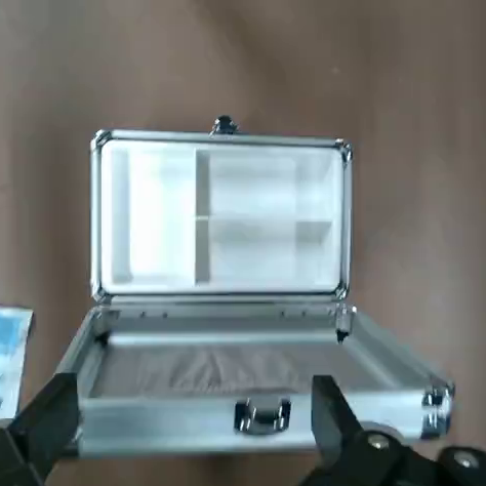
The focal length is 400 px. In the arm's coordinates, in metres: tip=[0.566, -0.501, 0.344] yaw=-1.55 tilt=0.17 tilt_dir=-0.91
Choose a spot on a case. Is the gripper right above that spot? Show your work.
Case: at (203, 340)
Spot straight below the gripper: (180, 300)
Offset right in the image ≈ 0.021 m
Offset up in the image ≈ -0.038 m
Image right, in the arm's axes = (cos(yaw), sin(yaw)) = (cos(-1.55), sin(-1.55)) = (0.021, -1.000)
Image up, in the arm's axes = (-sin(yaw), cos(yaw)) = (1.000, 0.021)
Move = offset right × image right + offset up × image up = 0.021 × (0.021, -1.000) + (-0.038) × (1.000, 0.021) = (-0.038, -0.022) m
New position = tip + move = (0.566, -0.501) + (-0.038, -0.022) = (0.528, -0.523) m
Distance to move = √((-0.038)² + (-0.022)²) = 0.044 m
Lined up (within 0.02 m)? 0.044 ≥ 0.02, so no
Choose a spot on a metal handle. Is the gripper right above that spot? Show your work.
Metal handle: at (255, 420)
Spot straight below the gripper: (180, 300)
Offset right in the image ≈ 0.039 m
Offset up in the image ≈ -0.049 m
Image right, in the arm's axes = (cos(yaw), sin(yaw)) = (cos(-1.55), sin(-1.55)) = (0.021, -1.000)
Image up, in the arm's axes = (-sin(yaw), cos(yaw)) = (1.000, 0.021)
Move = offset right × image right + offset up × image up = 0.039 × (0.021, -1.000) + (-0.049) × (1.000, 0.021) = (-0.048, -0.040) m
New position = tip + move = (0.566, -0.501) + (-0.048, -0.040) = (0.518, -0.541) m
Distance to move = √((-0.048)² + (-0.040)²) = 0.062 m
Lined up (within 0.02 m)? 0.062 ≥ 0.02, so no
